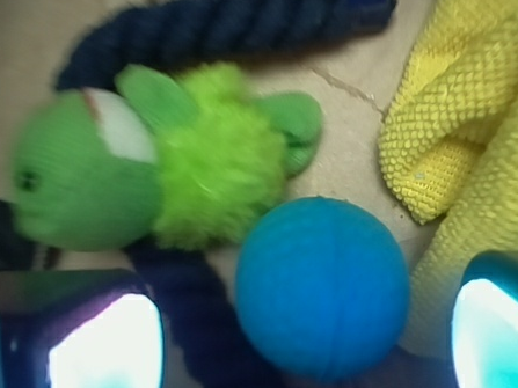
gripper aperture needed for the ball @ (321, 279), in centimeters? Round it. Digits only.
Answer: 4
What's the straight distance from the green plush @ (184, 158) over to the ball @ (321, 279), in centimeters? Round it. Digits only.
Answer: 4
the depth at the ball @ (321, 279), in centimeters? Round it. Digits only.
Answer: 7
